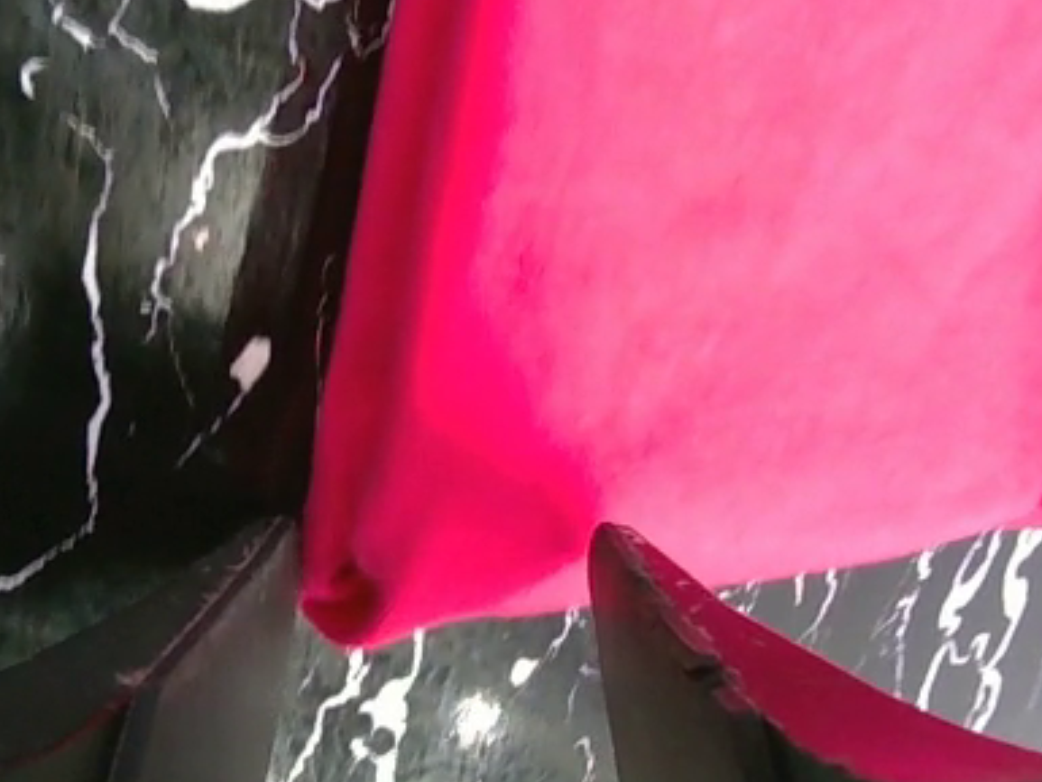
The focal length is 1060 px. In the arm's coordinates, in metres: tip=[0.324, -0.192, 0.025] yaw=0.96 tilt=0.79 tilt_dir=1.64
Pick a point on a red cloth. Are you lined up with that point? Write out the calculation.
Red cloth: at (807, 106)
Where the gripper would land if lowered vertically: (434, 552)
Gap right in the picture ≈ 0.077 m
Gap up in the picture ≈ 0.056 m
Picture right, in the arm's axes = (cos(yaw), sin(yaw)) = (cos(0.96), sin(0.96)) = (0.574, 0.819)
Picture up, in the arm's axes = (-sin(yaw), cos(yaw)) = (-0.819, 0.574)
Move = gap right × picture right + gap up × picture up = 0.077 × (0.574, 0.819) + 0.056 × (-0.819, 0.574) = (-0.002, 0.095) m
New position = tip + move = (0.324, -0.192) + (-0.002, 0.095) = (0.322, -0.097) m
Distance to move = √((-0.002)² + 0.095²) = 0.095 m
Lined up (within 0.02 m)? 0.095 ≥ 0.02, so no
